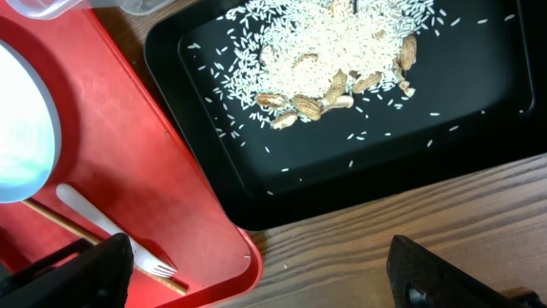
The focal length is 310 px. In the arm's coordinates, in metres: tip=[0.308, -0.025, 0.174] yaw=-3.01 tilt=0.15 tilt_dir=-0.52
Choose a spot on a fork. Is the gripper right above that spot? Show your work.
Fork: pixel (149, 263)
Going straight down, the gripper lands at: (285, 107)
Error right in the image ≈ -0.146 m
Error up in the image ≈ -0.182 m
Image right, in the arm's axes = (cos(yaw), sin(yaw)) = (cos(-3.01), sin(-3.01)) = (-0.991, -0.131)
Image up, in the arm's axes = (-sin(yaw), cos(yaw)) = (0.131, -0.991)
Move = error right * image right + error up * image up = -0.146 * (-0.991, -0.131) + (-0.182) * (0.131, -0.991) = (0.121, 0.199) m
Target = tip + move = (0.308, -0.025) + (0.121, 0.199) = (0.429, 0.174) m
Length of the move = sqrt(0.121^2 + 0.199^2) = 0.233 m
Lined up (within 0.02 m)? 0.233 >= 0.02, so no
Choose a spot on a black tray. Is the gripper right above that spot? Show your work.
Black tray: pixel (476, 69)
Going straight down, the gripper lands at: (285, 107)
Error right in the image ≈ 0.144 m
Error up in the image ≈ 0.035 m
Image right, in the arm's axes = (cos(yaw), sin(yaw)) = (cos(-3.01), sin(-3.01)) = (-0.991, -0.131)
Image up, in the arm's axes = (-sin(yaw), cos(yaw)) = (0.131, -0.991)
Move = error right * image right + error up * image up = 0.144 * (-0.991, -0.131) + 0.035 * (0.131, -0.991) = (-0.138, -0.054) m
Target = tip + move = (0.308, -0.025) + (-0.138, -0.054) = (0.170, -0.079) m
Length of the move = sqrt((-0.138)^2 + (-0.054)^2) = 0.148 m
Lined up (within 0.02 m)? 0.148 >= 0.02, so no
